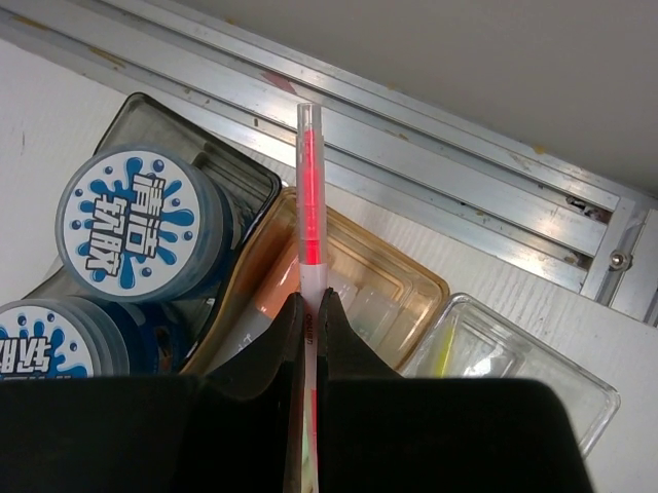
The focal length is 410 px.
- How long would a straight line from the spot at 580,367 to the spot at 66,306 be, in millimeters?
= 253
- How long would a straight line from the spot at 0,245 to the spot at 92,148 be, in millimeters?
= 80
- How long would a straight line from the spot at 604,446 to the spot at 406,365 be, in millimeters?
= 115
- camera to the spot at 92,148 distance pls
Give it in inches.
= 9.6
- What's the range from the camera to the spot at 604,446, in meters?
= 0.218
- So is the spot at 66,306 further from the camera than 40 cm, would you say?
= No
